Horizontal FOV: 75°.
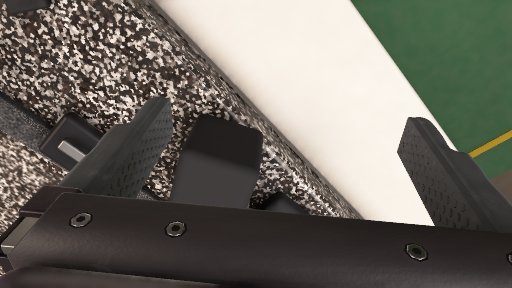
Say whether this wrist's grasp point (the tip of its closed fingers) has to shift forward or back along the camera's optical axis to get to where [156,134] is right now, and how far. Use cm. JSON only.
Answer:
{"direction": "back", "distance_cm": 1.9}

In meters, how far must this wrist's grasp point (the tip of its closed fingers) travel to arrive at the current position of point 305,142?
0.345

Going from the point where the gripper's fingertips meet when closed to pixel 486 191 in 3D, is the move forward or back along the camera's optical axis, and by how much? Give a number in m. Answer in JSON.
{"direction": "back", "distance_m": 0.055}

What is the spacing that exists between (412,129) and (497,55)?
4.172 feet

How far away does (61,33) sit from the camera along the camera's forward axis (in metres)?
0.395

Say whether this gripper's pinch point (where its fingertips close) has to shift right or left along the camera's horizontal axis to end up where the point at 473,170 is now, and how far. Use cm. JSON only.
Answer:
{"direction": "right", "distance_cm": 6.3}

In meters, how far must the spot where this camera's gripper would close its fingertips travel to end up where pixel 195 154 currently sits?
0.207

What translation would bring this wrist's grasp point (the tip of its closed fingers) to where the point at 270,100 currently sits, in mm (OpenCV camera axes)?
(6, -52, 309)

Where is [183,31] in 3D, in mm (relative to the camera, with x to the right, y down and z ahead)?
(-94, -145, 433)

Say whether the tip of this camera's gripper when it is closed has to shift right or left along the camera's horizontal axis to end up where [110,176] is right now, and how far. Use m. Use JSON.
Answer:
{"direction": "left", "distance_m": 0.061}

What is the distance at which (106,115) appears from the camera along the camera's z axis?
0.449 m

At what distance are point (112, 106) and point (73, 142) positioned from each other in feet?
0.222

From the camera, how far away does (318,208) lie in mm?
505

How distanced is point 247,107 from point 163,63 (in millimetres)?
128

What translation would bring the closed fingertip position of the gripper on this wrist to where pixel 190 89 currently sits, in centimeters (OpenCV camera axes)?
(-9.6, -5.9, 25.7)

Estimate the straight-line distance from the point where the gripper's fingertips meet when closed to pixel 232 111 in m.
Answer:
0.276

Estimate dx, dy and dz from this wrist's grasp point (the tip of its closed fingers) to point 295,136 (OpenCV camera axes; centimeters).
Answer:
(4.4, -0.2, 33.6)

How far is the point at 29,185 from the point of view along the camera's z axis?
1.724 ft

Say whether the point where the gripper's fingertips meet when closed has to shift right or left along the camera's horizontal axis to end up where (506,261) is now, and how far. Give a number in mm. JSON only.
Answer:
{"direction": "right", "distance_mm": 37}

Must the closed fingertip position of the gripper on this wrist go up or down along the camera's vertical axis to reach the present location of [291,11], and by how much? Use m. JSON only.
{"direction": "up", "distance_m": 0.152}
